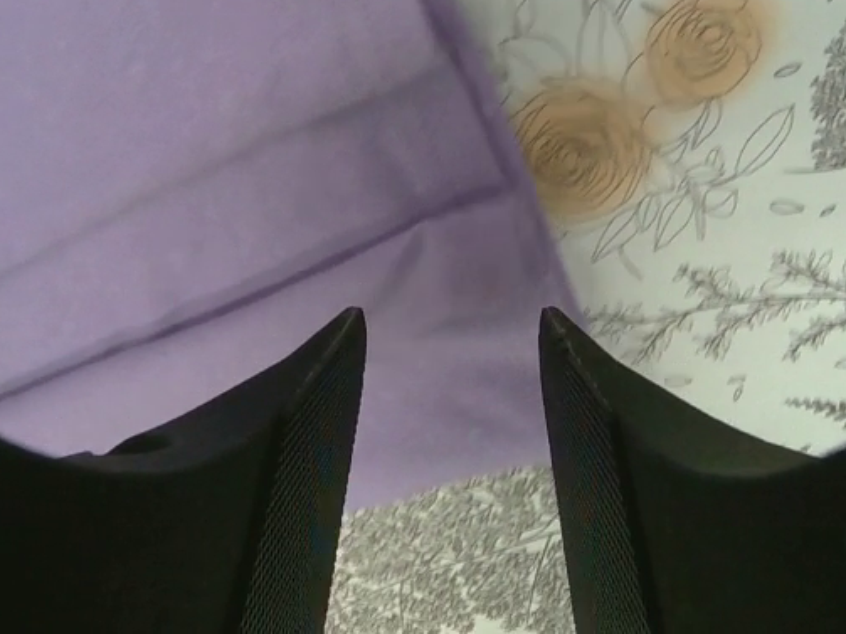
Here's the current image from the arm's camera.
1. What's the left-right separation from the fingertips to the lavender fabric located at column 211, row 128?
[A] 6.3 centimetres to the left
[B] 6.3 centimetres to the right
[A] 6.3 centimetres to the left
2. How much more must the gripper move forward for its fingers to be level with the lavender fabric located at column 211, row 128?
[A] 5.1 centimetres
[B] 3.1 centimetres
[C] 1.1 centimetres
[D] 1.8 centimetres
[A] 5.1 centimetres
